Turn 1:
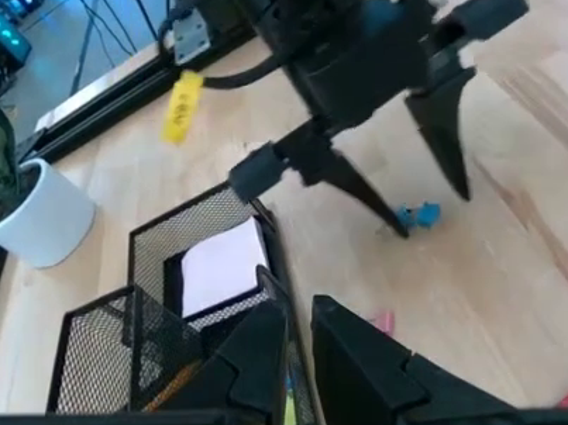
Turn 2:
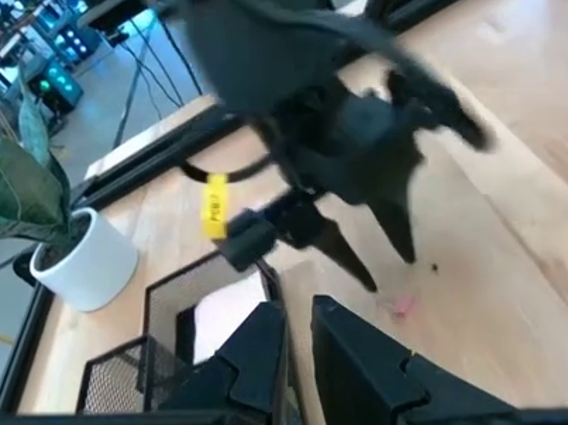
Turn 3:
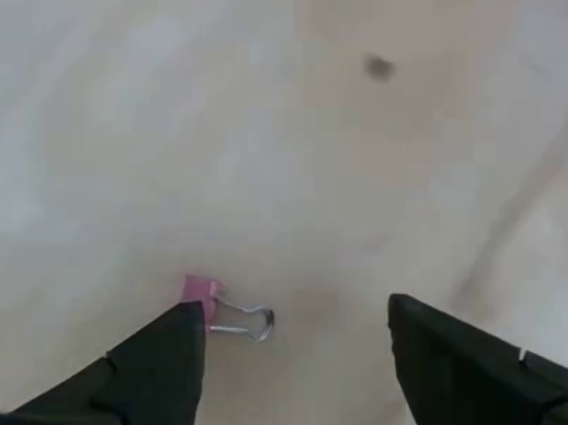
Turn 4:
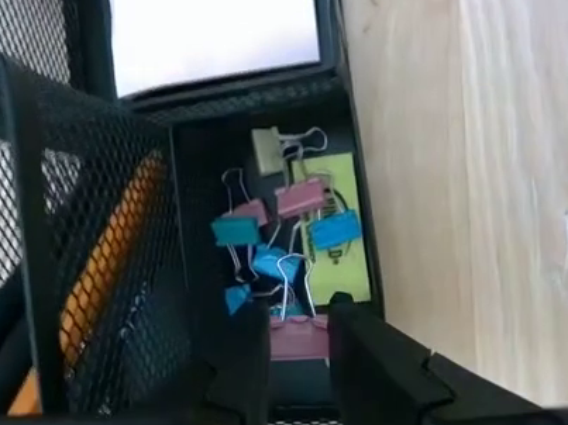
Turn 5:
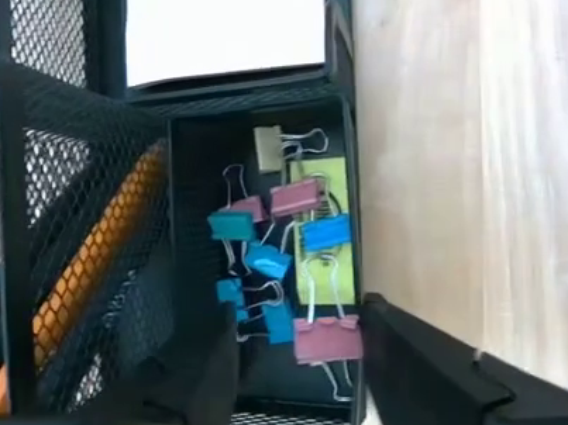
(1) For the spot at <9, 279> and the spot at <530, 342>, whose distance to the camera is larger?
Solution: the spot at <530, 342>
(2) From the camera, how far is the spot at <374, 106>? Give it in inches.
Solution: ~6.3 inches
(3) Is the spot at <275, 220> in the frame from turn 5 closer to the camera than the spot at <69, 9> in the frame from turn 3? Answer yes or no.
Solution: no
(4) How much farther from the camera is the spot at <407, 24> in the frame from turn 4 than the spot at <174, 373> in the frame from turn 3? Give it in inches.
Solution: 3.2 inches
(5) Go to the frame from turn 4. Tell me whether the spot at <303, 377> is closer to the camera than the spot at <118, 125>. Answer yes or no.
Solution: no
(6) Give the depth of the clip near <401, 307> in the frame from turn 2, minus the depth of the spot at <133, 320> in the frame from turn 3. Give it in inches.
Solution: 8.3 inches
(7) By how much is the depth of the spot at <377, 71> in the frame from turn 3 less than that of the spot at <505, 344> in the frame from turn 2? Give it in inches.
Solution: 5.5 inches
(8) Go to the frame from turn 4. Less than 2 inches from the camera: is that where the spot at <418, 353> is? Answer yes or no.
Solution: no
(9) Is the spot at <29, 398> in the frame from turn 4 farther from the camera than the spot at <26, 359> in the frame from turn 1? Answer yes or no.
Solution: no
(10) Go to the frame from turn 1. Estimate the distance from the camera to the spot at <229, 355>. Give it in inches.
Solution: ~2.9 inches
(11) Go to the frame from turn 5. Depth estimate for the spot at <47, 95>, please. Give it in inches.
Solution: ~3.6 inches
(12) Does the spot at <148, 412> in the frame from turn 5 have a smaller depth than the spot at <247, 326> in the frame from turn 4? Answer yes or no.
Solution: yes
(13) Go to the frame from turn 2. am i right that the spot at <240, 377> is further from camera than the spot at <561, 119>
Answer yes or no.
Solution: no
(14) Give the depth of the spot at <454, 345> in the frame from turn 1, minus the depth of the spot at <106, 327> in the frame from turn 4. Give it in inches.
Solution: 5.5 inches
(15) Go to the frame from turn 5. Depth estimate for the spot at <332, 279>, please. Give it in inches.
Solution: ~6.1 inches
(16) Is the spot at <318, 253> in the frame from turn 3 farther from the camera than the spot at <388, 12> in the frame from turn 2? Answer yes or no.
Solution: no
